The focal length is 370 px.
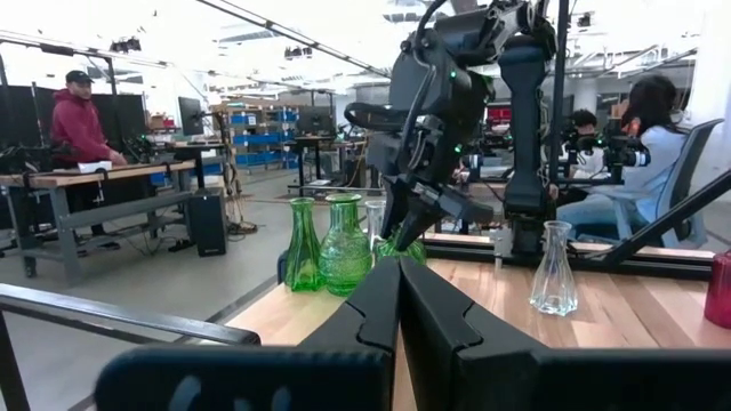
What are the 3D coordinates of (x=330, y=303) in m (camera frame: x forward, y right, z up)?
(0.492, -0.050, -0.125)

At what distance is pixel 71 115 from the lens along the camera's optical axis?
2.980 meters

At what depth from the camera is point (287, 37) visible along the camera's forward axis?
4955mm

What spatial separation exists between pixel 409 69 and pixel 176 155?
158.34 inches

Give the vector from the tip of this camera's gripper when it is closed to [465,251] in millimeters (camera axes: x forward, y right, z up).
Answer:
(662, 193, -70)

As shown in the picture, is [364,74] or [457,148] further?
[364,74]

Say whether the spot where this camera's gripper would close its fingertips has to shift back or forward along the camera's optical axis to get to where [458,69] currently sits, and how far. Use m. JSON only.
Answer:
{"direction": "forward", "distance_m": 0.245}

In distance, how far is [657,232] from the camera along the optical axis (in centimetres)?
64.4

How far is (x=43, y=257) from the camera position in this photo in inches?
115.72

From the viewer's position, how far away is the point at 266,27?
4858 mm

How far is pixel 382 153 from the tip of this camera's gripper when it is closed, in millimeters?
304

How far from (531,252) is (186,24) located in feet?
18.074

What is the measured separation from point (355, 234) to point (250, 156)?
5204 millimetres

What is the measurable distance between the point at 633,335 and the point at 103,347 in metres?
2.465

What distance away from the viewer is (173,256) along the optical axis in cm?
352.3

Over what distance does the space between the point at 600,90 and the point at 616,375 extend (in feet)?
18.734

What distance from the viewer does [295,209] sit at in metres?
0.528

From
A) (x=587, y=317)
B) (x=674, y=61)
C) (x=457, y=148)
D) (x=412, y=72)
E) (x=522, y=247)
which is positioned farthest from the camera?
(x=674, y=61)

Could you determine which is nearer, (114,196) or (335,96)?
(114,196)

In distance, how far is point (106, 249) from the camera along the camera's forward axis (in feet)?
12.260

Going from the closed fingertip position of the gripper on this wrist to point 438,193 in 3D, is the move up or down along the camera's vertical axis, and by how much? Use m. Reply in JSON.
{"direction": "up", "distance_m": 0.036}

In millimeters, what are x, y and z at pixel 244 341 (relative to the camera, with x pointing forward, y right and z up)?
(166, -55, -60)

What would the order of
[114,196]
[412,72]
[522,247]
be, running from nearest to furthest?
[412,72] < [522,247] < [114,196]

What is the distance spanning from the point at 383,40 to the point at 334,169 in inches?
75.00

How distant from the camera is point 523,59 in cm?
59.0

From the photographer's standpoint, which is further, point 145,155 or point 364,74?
point 364,74

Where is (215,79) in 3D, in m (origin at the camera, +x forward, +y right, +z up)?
(5.135, -2.130, 1.813)
